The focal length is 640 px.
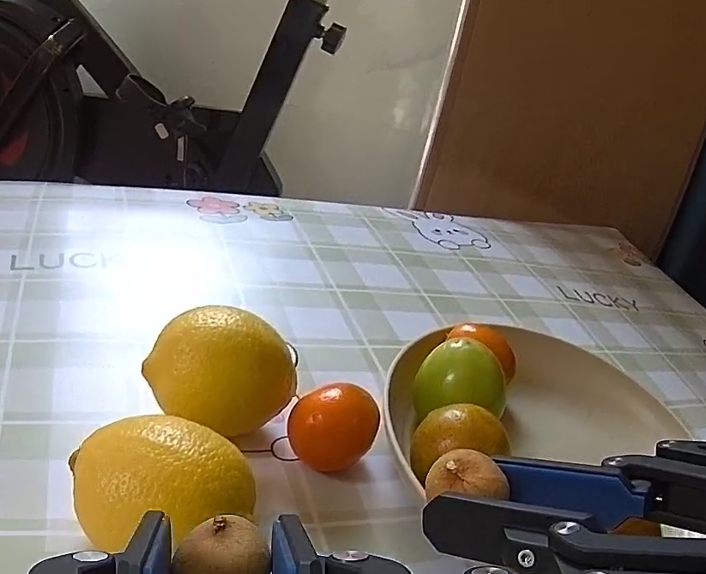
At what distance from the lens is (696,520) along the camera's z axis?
0.170 m

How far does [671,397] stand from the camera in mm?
414

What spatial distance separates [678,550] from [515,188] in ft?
2.163

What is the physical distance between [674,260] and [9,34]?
114.1 cm

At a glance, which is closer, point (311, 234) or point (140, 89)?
point (311, 234)

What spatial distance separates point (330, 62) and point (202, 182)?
1.334ft

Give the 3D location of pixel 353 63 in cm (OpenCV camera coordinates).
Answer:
(1.7, -47.1, 130.7)

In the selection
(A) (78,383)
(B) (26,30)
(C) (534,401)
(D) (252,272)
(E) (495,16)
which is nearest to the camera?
(A) (78,383)

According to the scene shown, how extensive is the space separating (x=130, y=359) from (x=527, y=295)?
30.9 cm

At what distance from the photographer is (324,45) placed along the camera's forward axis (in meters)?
1.012

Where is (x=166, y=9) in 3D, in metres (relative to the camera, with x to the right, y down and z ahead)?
(-0.375, -0.623, 1.280)

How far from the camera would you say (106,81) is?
3.495ft

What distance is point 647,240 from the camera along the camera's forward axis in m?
0.743

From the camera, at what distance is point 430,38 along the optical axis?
1.296m

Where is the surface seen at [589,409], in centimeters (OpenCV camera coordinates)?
(14.1, 6.6, 35.5)

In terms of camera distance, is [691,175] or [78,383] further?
[691,175]

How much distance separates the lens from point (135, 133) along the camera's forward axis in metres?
1.124

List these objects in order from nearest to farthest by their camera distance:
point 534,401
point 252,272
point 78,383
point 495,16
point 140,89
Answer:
point 78,383
point 534,401
point 252,272
point 495,16
point 140,89

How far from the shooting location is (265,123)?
3.523 feet

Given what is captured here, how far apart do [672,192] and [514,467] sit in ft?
2.097

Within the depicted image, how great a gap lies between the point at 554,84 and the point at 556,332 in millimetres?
364

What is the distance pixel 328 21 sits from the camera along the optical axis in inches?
50.24

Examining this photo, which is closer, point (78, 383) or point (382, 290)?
point (78, 383)
